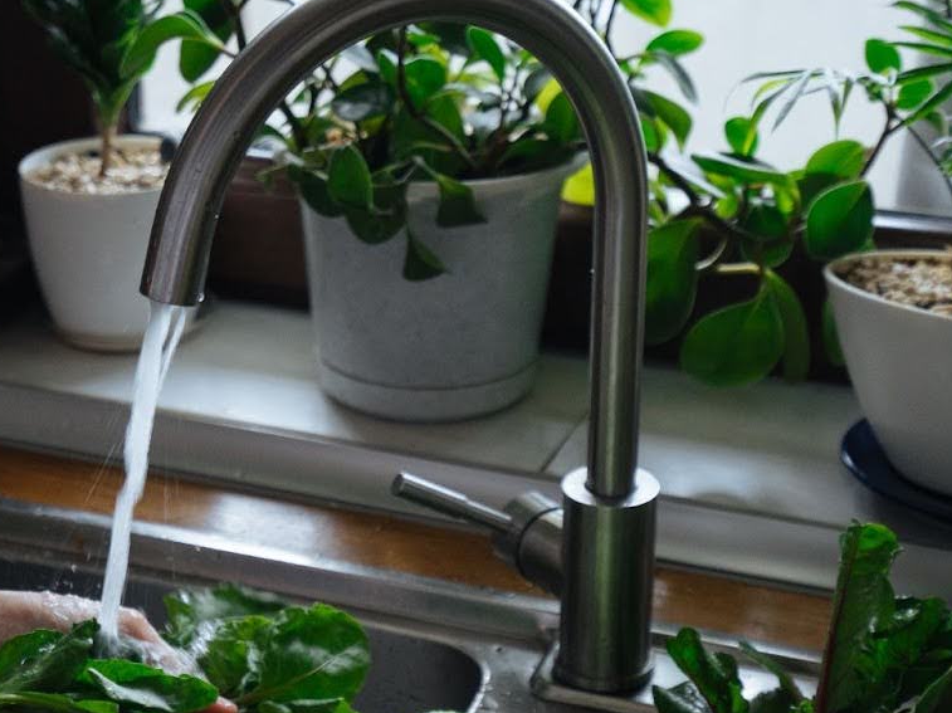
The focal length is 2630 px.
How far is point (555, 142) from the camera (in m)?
1.281
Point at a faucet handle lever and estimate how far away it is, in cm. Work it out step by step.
Pixel: (506, 526)
Endpoints: (395, 475), (561, 553)
Size in pixels = √((561 − 395)² + (553 − 475)²) = 183 px
True size ≈ 8.0 cm
Depth = focal length × true size / size in pixels = 2630 × 8.0 / 183 = 115.0 cm
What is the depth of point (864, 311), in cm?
118.9
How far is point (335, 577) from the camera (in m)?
1.237
